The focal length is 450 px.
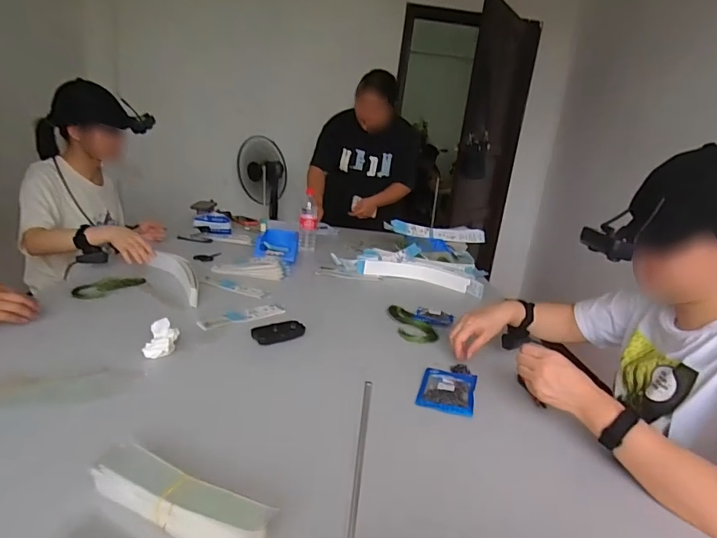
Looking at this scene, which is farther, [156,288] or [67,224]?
[67,224]

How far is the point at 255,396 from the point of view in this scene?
0.68 m

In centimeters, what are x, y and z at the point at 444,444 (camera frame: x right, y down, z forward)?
(13.6, 27.7, 70.4)

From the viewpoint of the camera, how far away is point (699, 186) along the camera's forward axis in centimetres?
75.6

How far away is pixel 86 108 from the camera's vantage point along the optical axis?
49.09 inches

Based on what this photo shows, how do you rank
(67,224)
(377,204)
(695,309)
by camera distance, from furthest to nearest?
(377,204) > (67,224) > (695,309)

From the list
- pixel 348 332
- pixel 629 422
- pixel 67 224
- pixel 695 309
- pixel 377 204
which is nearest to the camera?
pixel 629 422

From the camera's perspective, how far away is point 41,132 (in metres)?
1.24

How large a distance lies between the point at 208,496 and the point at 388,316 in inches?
26.57

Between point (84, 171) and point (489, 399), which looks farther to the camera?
point (84, 171)

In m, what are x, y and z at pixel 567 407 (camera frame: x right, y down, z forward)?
(0.315, 0.209, 0.673)

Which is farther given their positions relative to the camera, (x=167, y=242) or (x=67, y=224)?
(x=167, y=242)

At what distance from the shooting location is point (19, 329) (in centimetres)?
79.1

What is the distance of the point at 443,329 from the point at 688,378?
0.49 metres

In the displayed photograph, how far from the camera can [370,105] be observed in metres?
1.94

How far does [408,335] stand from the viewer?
3.380 feet

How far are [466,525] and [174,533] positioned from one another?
396mm

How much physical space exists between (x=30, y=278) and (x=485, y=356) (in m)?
1.23

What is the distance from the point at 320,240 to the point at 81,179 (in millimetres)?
871

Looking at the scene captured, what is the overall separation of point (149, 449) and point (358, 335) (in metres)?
0.55

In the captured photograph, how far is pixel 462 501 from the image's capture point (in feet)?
2.15

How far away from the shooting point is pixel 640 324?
85.6 cm

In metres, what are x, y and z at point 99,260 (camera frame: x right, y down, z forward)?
(-0.668, -0.023, 1.153)
